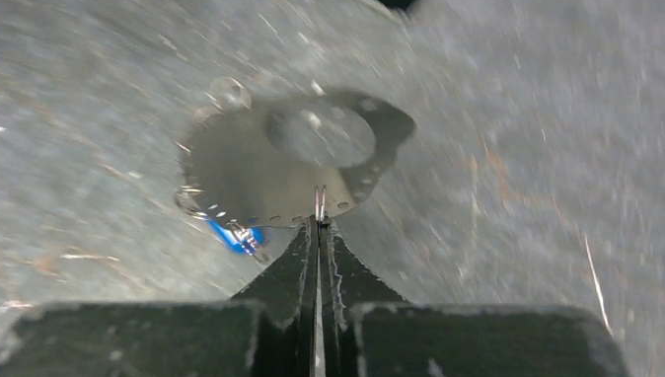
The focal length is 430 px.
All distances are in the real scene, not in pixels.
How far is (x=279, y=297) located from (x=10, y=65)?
13.20 inches

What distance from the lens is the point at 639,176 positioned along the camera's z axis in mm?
307

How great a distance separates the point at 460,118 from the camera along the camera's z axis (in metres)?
0.31

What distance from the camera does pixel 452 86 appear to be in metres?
0.32

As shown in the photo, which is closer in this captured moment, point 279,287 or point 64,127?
point 279,287

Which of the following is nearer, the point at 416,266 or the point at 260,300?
the point at 260,300

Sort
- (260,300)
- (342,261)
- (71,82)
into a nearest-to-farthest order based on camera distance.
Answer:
(260,300)
(342,261)
(71,82)

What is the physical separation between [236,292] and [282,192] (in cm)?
7.0

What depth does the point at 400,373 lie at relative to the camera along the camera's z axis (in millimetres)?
31

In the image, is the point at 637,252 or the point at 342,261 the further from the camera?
the point at 637,252

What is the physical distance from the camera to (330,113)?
0.31 m

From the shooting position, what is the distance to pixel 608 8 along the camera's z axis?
0.35m

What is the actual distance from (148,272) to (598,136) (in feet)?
1.07

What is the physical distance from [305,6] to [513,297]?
259 millimetres

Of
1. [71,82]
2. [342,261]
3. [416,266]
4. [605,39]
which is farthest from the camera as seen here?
[605,39]

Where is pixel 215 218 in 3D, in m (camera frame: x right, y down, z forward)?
(-0.076, 0.019, 0.275)

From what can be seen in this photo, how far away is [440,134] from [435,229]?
0.227 feet

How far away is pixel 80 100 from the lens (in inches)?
11.72

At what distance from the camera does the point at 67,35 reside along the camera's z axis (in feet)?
1.02

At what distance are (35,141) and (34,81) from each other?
0.05 meters

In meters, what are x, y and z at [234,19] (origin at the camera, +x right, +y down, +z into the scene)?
(-0.076, -0.131, 0.324)

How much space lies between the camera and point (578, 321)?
3.4cm

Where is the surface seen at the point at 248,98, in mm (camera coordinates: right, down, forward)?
(-61, -65, 305)
